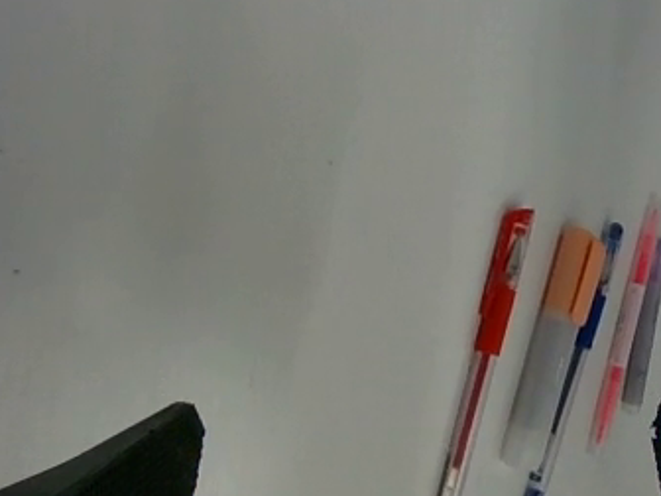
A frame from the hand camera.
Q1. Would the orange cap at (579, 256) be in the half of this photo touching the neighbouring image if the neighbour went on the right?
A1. Yes

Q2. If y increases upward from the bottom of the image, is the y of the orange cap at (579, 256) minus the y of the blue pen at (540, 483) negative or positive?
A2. Positive

